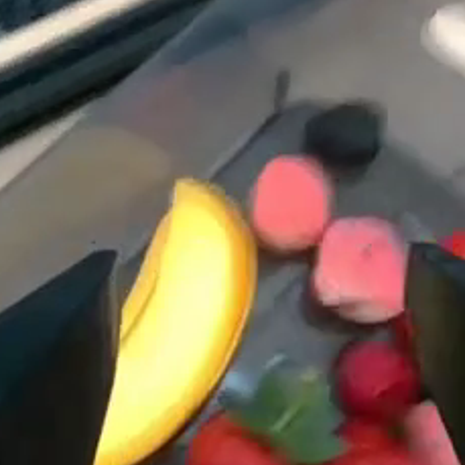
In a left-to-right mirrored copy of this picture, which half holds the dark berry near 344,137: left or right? left
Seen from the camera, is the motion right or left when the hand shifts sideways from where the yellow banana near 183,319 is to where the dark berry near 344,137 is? right
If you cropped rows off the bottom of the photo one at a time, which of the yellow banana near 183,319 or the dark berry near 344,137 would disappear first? the yellow banana
